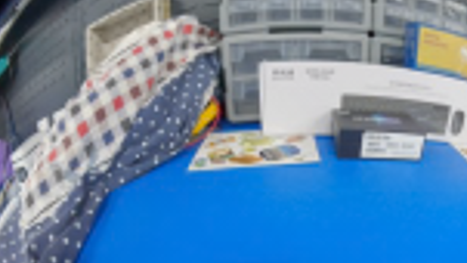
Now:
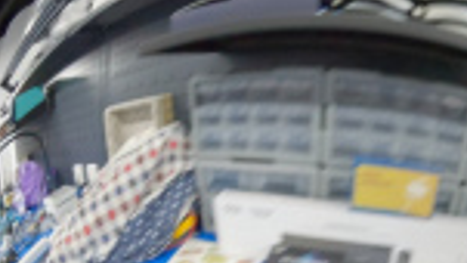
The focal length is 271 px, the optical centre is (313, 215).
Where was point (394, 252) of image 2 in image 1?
[450, 112]
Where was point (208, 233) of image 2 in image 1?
[235, 123]
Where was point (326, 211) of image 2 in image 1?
[390, 69]
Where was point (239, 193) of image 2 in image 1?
[285, 61]
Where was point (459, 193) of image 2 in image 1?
out of view
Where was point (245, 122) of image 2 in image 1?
out of view
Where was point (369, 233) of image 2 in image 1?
[430, 92]
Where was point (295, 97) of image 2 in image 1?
out of view
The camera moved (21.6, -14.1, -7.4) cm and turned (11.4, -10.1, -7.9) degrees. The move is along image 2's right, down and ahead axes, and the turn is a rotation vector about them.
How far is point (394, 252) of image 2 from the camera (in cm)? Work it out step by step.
Same point in image 1: (450, 112)
Lens distortion: too large to triangulate
Depth ≈ 50.5 cm
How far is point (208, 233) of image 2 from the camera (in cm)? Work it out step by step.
Same point in image 1: (235, 123)
Lens distortion: too large to triangulate
Depth ≈ 66.1 cm
